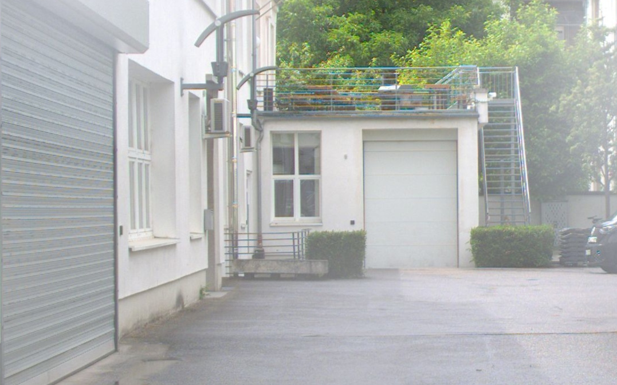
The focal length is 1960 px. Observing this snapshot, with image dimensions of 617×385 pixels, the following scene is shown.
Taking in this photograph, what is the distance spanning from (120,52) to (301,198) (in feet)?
101

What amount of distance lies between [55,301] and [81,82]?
2283 millimetres

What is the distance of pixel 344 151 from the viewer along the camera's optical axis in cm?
5041

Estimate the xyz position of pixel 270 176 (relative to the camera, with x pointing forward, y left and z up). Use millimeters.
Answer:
(50272, 985, 402)

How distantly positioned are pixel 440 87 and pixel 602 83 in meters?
9.09

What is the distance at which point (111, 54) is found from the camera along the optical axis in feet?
64.7

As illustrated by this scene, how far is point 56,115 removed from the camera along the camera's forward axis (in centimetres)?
1664

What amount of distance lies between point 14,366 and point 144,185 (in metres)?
7.25

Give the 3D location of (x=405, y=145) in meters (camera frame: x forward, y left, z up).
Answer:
(51.06, -2.53, 1.23)

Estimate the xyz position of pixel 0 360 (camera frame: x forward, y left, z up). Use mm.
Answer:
(14167, 2209, -1196)

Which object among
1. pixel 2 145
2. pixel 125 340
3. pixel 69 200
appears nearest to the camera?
pixel 2 145

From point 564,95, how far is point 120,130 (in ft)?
139

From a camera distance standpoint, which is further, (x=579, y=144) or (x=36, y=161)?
(x=579, y=144)

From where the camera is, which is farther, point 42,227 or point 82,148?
point 82,148

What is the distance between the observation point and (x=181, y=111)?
1057 inches

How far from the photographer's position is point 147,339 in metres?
22.0

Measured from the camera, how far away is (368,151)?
5039 cm

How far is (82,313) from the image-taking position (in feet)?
58.6

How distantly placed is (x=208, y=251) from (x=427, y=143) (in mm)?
22735

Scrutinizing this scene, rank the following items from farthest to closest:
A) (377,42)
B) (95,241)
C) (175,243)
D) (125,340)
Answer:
(377,42), (175,243), (125,340), (95,241)

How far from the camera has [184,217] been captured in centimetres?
2689

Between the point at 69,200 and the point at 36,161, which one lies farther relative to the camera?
the point at 69,200

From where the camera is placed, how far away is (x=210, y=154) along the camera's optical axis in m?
30.4
